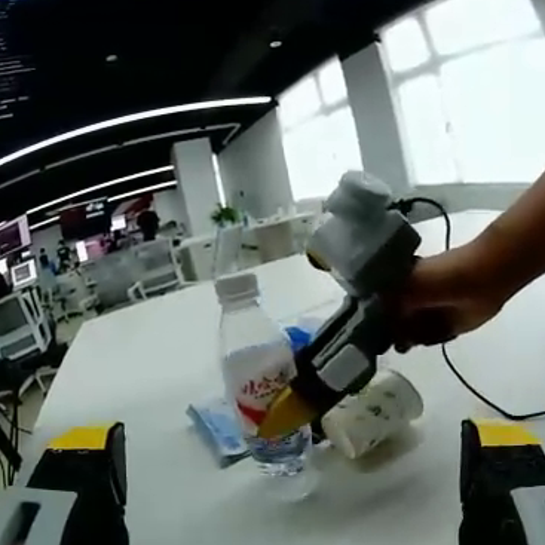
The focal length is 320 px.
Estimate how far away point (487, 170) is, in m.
2.069
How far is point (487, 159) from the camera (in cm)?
202.7
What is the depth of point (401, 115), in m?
2.616
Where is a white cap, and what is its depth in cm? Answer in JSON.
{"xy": [233, 287], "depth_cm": 21.4}
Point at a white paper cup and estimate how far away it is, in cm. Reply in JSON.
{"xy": [366, 418], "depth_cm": 26.0}
